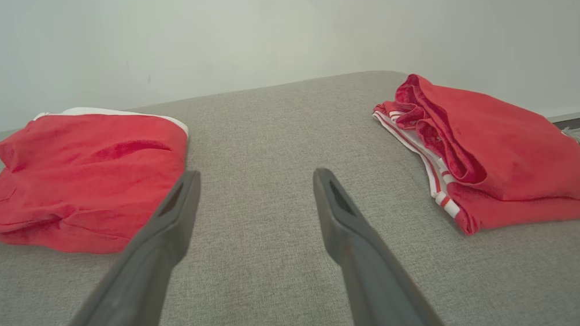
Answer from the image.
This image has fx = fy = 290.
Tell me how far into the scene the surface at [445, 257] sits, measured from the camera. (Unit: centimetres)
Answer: 19.9 cm
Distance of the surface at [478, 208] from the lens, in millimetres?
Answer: 214 mm
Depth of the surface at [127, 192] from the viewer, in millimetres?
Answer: 206 mm
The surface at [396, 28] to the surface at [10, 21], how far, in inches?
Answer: 30.4 in
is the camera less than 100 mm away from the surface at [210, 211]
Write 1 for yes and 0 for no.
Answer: 0
